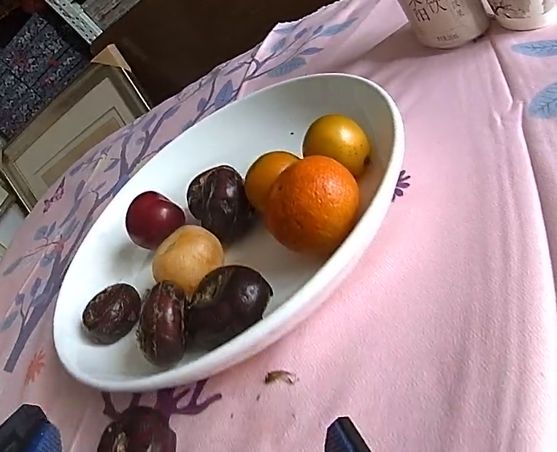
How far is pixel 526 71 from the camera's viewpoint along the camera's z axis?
0.239 meters

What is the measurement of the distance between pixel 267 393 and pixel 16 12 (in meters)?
1.660

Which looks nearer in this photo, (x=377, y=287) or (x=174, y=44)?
(x=377, y=287)

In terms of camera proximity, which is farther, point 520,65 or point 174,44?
point 174,44

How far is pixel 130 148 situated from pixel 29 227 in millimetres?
226

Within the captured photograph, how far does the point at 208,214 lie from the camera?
25.8 centimetres

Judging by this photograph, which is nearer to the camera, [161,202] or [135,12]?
[161,202]

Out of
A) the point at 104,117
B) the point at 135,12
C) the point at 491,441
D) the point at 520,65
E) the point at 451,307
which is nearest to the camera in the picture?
the point at 491,441

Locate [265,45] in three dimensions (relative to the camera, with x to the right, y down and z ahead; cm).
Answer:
(-0.8, -22.2, 52.2)

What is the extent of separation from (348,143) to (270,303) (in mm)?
92

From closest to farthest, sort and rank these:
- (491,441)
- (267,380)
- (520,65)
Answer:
(491,441) < (267,380) < (520,65)

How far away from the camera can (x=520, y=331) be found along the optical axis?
5.67 inches

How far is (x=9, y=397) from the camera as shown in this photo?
1.023 feet

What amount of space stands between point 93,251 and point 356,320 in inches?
9.01

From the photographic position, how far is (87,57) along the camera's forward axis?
125.7 cm

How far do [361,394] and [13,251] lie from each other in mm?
592

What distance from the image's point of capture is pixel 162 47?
3.742 ft

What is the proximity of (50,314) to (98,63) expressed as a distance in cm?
98.3

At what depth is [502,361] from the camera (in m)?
0.140

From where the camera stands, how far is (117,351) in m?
0.246

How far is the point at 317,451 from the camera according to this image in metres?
0.154

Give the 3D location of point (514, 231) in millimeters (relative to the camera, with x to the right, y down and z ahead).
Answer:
(102, -2, 175)

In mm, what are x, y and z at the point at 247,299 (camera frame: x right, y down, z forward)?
(-13, 32, 195)
